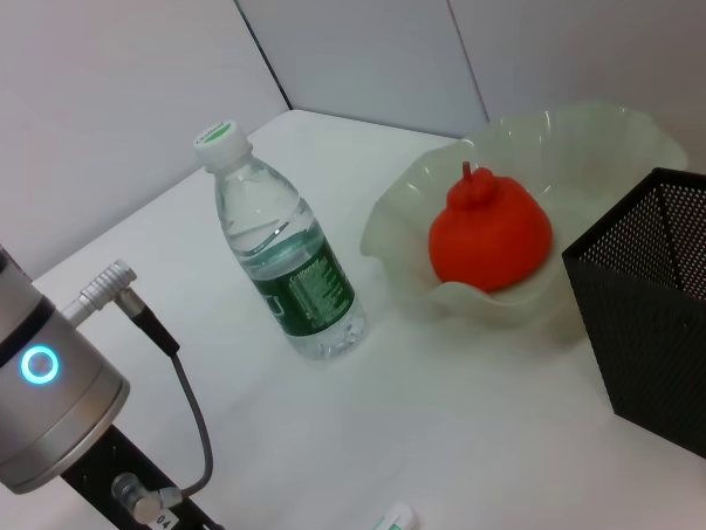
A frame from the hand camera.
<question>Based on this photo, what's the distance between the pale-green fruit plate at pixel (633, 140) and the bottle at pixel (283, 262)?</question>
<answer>approx. 24.7 centimetres</answer>
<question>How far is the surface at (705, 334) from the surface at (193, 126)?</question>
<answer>approx. 74.6 centimetres</answer>
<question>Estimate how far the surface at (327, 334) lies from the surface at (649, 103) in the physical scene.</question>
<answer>approx. 26.9 centimetres</answer>
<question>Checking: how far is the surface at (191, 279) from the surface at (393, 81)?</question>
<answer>approx. 28.4 centimetres</answer>
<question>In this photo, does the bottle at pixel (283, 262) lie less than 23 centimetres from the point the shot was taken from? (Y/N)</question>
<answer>N</answer>
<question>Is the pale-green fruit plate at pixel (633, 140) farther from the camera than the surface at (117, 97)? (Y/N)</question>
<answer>N</answer>
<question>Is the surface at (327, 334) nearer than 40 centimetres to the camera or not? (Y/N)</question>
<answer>N</answer>
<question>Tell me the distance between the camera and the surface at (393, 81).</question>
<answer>approx. 72.1 centimetres</answer>
